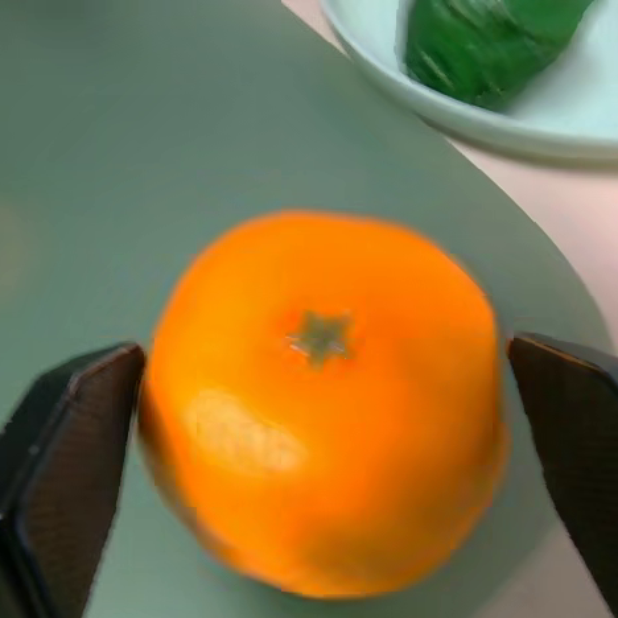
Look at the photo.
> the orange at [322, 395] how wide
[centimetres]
5.9 cm
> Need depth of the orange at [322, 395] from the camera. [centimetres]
8.0 cm
